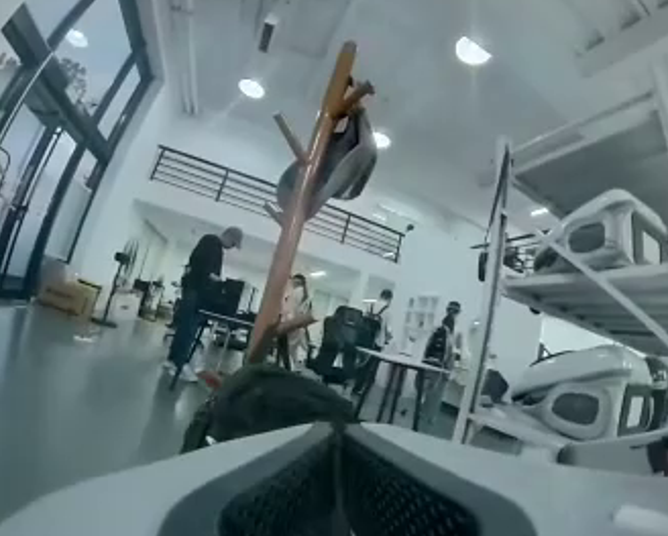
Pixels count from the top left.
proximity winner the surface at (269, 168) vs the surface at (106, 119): the surface at (106, 119)
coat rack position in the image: (290, 249)
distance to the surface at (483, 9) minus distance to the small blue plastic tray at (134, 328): no small blue plastic tray in this image
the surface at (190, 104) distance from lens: 5.89 m
